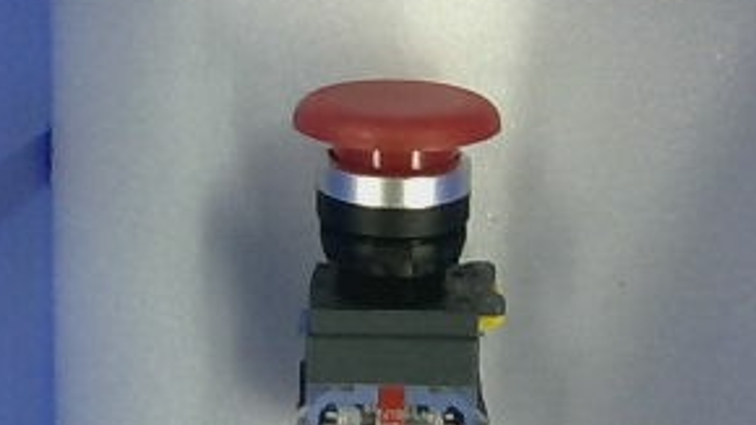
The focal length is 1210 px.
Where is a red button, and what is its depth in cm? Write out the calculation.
Pixel: (397, 129)
Opposite edges: (298, 129), (499, 129)
Size in pixels = 499 - 298 = 201 px
Physical size ~ 3.8 cm
Distance from the camera = focal length * physical size / size in pixels = 1210 * 3.8 / 201 = 22.9 cm
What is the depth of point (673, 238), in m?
0.249
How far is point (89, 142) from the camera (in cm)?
25.4
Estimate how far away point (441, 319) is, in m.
0.223
